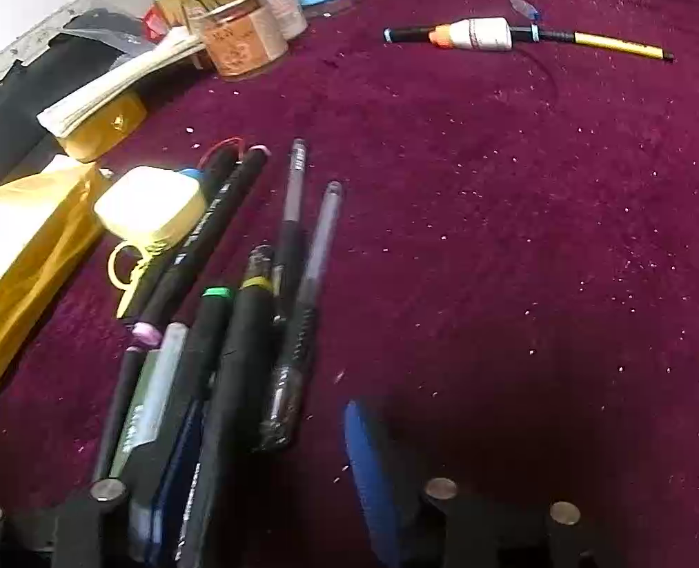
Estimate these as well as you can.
What depth does the camera see the surface at (22, 348) at, in centimetres?

22.0

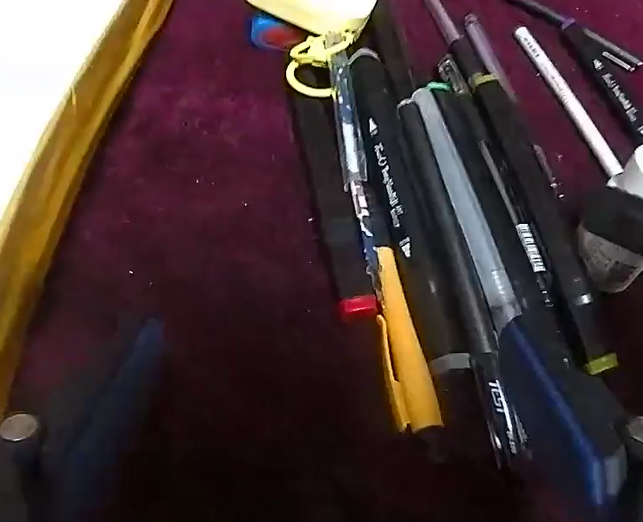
What depth does the camera see the surface at (177, 485) at, in centimetres?

14.7

